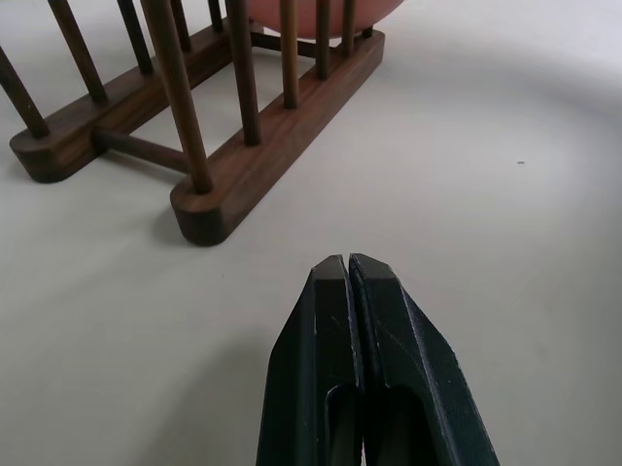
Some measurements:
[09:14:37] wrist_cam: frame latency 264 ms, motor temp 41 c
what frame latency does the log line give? the log line gives a frame latency of 264 ms.
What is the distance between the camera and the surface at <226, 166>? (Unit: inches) 6.7 in
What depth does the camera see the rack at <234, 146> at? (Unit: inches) 7.1 in
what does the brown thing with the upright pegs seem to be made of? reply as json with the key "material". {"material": "wood"}
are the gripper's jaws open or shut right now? the gripper's jaws are shut, with the two fingers pressed together.
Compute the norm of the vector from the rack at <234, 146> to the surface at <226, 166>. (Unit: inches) 0.6 in
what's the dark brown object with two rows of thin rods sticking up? it looks like a dish rack.
